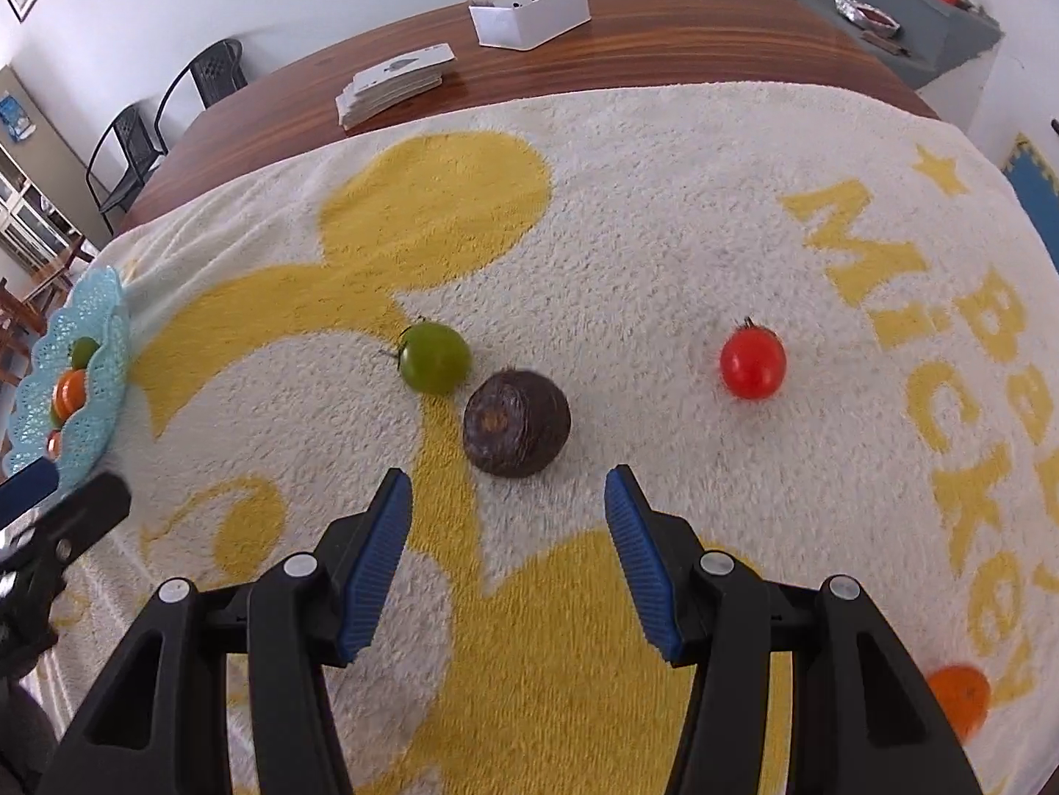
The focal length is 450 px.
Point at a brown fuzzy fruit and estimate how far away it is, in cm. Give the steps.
Position in the image: (514, 418)
Endpoints: (517, 370), (517, 477)
Apparent size = 477 − 370 = 107 px
Actual size ≈ 3.7 cm
Distance = focal length × actual size ÷ apparent size = 450 × 3.7 ÷ 107 = 15.6 cm
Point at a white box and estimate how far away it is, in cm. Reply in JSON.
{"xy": [535, 13], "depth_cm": 32.8}
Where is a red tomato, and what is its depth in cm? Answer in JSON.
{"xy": [752, 355], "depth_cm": 14.6}
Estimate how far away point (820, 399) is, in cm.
14.9
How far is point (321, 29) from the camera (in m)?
1.414
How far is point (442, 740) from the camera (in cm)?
11.8
